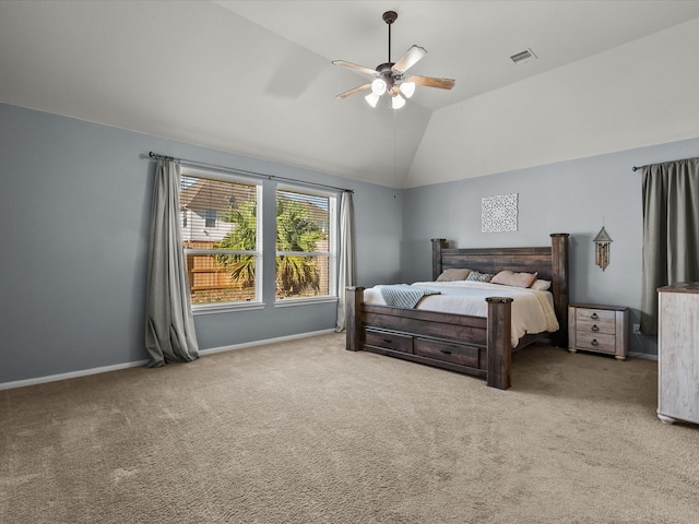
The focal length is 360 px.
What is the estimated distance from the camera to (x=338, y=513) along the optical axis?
5.16ft

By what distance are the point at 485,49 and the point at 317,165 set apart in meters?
2.59

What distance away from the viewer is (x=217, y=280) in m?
4.52

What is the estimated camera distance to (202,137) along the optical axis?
416cm

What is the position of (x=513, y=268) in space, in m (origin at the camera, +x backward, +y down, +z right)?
(-5.15, 0.09, 2.33)

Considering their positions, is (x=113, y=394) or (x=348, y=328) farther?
(x=348, y=328)

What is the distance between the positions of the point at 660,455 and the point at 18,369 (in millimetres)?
4791

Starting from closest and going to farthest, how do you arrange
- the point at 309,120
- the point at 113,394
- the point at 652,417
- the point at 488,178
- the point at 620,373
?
the point at 652,417
the point at 113,394
the point at 620,373
the point at 309,120
the point at 488,178

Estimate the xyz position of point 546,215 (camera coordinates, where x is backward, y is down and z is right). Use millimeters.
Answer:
(-5004, -639, 2713)

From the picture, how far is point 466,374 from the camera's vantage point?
3.44 meters

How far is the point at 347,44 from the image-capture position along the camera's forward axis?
11.6ft

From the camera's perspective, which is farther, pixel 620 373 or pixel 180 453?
pixel 620 373

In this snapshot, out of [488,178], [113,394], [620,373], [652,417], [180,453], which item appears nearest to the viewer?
[180,453]

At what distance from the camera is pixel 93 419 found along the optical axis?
253 centimetres

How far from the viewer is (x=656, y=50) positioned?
348cm

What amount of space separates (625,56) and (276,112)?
3.67 metres

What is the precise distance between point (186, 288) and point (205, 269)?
0.47m

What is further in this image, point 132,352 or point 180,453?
point 132,352

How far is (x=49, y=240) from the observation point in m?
3.33

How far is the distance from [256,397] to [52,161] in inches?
112

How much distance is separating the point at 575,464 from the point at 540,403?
889 millimetres

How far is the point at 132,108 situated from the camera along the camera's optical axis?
11.7 ft

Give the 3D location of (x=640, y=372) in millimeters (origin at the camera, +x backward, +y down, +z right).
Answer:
(-3576, 1090, 2863)
